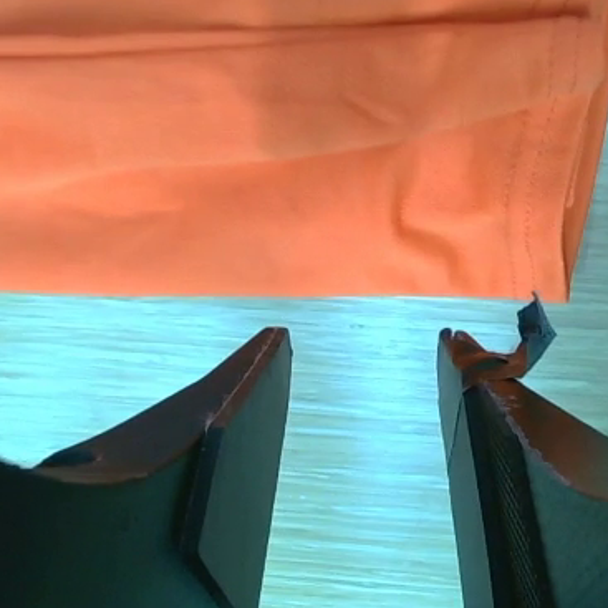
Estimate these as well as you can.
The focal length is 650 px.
- lateral move to align with the orange cloth at (130, 80) (cm; count right as positive): -6.5
- estimated depth of the orange cloth at (130, 80) (cm): 17.8
